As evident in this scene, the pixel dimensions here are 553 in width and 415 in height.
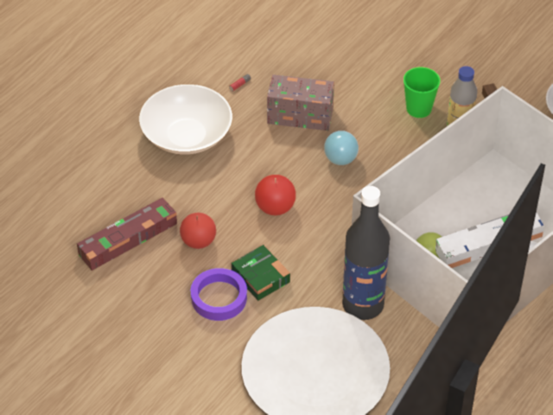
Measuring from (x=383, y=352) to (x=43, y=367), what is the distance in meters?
0.594

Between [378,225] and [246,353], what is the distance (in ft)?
1.080

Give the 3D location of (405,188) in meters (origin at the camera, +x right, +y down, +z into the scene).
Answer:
(0.239, -0.034, 2.842)

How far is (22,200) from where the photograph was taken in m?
2.937

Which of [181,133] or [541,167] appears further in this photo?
[181,133]

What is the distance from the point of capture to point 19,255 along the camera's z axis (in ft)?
9.343

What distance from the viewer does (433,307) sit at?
271.7cm

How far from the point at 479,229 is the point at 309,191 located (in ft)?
1.197

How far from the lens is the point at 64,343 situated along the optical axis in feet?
8.912

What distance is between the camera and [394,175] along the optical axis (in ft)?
9.116

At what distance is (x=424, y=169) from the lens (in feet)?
9.362

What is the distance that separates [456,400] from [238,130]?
91.5 centimetres

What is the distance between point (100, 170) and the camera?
298.6cm

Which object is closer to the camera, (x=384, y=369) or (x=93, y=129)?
(x=384, y=369)

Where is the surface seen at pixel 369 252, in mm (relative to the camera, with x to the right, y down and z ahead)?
(158, 76, 2607)

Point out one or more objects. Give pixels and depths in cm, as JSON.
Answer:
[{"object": "box", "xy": [300, 102], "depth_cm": 300.7}, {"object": "plate", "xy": [315, 364], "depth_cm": 268.2}]

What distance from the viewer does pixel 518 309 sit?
9.040 feet

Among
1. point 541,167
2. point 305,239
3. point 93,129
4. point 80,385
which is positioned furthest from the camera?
point 93,129
